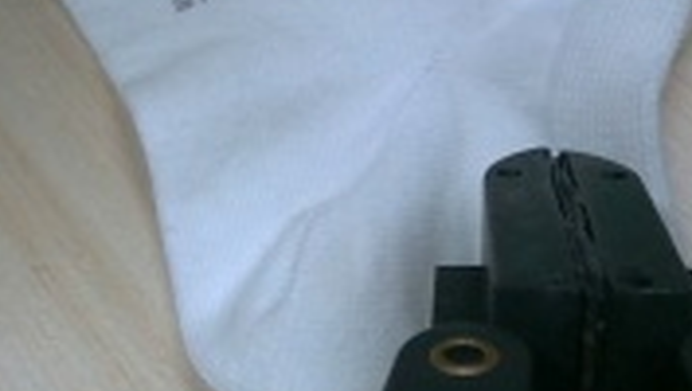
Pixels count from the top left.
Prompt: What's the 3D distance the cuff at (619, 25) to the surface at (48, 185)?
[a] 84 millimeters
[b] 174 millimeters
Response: a

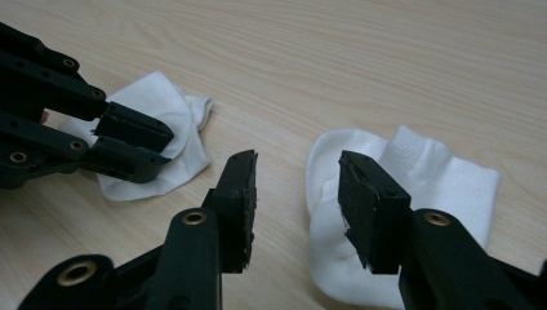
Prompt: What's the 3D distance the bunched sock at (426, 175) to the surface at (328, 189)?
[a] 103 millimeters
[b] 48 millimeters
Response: b

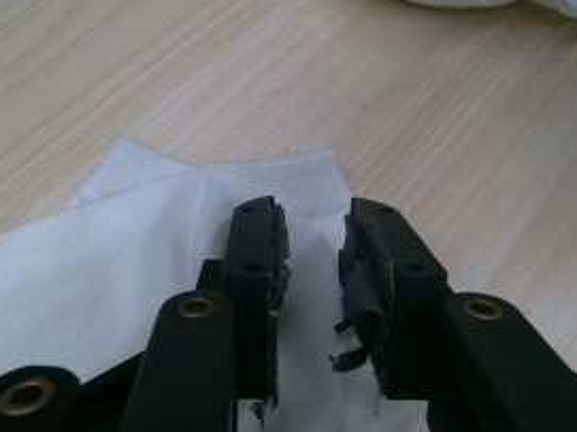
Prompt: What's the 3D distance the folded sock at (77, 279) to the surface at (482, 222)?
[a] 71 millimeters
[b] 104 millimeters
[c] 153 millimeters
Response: b

